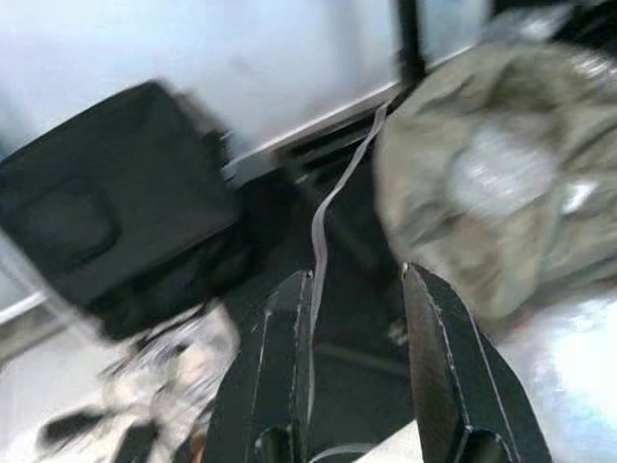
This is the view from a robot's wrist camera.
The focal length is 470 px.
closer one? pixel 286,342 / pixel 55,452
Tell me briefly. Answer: Pixel 286,342, it seems.
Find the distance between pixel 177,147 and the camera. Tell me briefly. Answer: Roughly 99.4 cm.
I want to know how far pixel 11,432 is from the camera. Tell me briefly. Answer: About 105.7 cm.
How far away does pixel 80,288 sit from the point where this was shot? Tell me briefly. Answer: Maybe 102.2 cm.
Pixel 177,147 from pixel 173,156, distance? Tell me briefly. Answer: Close to 2.1 cm.
